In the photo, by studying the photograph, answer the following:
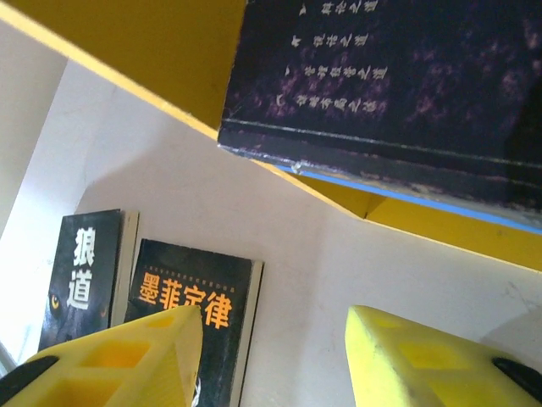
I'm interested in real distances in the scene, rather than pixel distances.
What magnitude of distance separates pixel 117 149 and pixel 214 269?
0.813 ft

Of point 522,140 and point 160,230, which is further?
point 160,230

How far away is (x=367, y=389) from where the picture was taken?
2.97 inches

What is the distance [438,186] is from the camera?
0.068 m

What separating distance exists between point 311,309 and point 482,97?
0.694 feet

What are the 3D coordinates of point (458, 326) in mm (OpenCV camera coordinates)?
(115, 75, 200)

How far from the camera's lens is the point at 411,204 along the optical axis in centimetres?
21.9

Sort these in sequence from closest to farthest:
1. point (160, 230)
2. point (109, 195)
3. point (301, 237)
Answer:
point (301, 237)
point (160, 230)
point (109, 195)

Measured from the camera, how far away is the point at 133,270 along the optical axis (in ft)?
1.194

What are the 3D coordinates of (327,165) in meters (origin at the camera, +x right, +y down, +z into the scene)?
(0.014, -0.009, 0.082)

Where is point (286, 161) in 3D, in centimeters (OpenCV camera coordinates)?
(0.5, -1.1, 9.0)

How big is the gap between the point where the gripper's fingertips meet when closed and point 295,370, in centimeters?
17.8

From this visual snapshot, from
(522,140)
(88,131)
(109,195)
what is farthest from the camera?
(88,131)

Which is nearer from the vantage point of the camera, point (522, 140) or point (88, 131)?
point (522, 140)

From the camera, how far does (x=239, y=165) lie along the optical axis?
318mm

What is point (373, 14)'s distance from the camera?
0.079 m

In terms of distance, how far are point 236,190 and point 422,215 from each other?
0.165 metres

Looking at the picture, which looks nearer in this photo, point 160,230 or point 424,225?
point 424,225

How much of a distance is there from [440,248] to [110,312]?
1.039 feet

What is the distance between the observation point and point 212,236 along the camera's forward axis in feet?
1.041

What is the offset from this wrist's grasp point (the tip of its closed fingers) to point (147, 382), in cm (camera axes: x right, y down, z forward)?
(-2.3, -0.2, -3.6)

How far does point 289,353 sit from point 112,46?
23.8 centimetres

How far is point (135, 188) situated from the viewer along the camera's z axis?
39.5 cm

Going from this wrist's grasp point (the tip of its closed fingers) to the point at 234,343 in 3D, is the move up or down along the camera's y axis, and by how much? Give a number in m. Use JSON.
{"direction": "down", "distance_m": 0.076}

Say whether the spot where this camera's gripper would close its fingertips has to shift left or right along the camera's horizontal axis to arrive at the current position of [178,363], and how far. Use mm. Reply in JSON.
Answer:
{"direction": "left", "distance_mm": 22}

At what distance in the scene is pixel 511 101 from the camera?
0.062m
